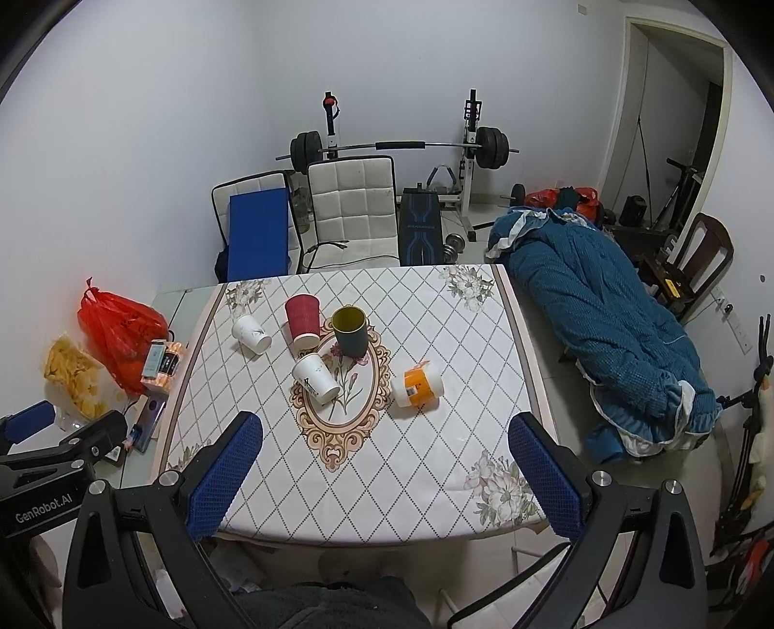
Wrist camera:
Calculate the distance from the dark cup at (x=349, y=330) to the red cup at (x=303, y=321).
From the dark cup at (x=349, y=330) to the red cup at (x=303, y=321) it is 0.115 meters.
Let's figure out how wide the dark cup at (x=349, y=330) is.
The width of the dark cup at (x=349, y=330) is 0.066 meters.
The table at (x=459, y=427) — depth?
The table at (x=459, y=427) has a depth from the camera of 0.562 meters.
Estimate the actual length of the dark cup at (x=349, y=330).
The object referred to as the dark cup at (x=349, y=330) is roughly 0.119 meters long.
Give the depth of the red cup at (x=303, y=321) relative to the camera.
The image puts the red cup at (x=303, y=321) at a depth of 0.668 meters.
